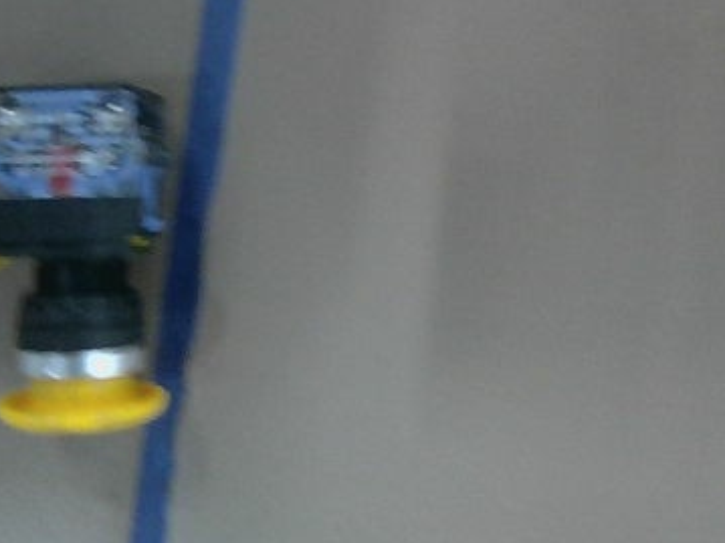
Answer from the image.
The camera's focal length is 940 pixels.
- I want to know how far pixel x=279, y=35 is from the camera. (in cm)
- Around 22.8 centimeters
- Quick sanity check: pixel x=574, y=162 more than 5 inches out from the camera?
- Yes
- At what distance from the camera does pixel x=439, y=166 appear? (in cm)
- Around 23.1 centimeters
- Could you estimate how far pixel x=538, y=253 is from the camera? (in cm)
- Around 23.3 centimeters
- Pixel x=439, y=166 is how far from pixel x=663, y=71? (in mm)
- Around 58 millimeters
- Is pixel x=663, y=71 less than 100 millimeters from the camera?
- No
